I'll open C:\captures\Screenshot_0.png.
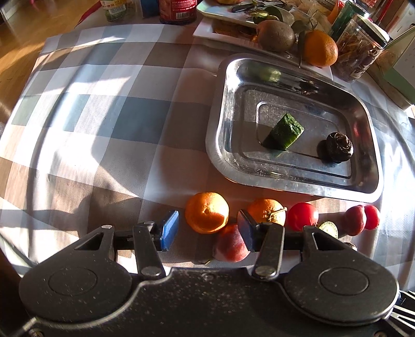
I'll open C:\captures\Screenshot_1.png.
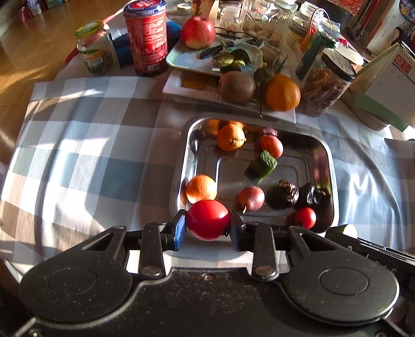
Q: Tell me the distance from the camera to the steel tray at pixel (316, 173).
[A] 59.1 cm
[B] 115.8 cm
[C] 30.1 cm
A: C
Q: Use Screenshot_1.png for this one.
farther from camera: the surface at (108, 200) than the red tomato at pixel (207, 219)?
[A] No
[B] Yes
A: B
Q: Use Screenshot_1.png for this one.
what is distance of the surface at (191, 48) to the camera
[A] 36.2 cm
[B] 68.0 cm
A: A
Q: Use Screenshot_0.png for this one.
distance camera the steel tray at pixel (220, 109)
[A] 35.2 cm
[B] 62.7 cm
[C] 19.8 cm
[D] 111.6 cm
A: C
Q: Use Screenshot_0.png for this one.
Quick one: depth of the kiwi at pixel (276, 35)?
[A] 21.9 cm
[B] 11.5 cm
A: A
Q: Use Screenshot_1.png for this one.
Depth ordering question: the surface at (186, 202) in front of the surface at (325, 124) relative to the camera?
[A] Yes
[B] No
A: A
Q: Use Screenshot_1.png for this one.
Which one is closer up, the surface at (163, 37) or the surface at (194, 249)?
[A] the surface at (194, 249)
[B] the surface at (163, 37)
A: A
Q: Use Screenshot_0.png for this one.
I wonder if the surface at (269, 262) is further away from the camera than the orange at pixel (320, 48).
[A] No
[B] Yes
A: A
